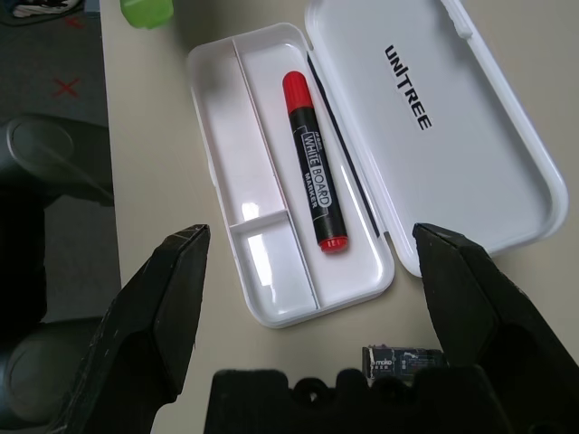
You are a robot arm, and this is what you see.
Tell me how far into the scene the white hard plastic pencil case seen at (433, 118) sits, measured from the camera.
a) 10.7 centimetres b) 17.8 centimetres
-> b
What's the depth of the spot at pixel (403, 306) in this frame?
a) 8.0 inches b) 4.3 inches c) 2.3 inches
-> a
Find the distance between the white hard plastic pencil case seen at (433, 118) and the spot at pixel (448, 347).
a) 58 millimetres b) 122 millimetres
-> b
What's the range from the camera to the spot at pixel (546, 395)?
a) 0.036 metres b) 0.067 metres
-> b
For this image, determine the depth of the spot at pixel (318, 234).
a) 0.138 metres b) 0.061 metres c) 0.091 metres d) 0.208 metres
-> d
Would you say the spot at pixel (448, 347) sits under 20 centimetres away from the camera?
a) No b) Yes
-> b
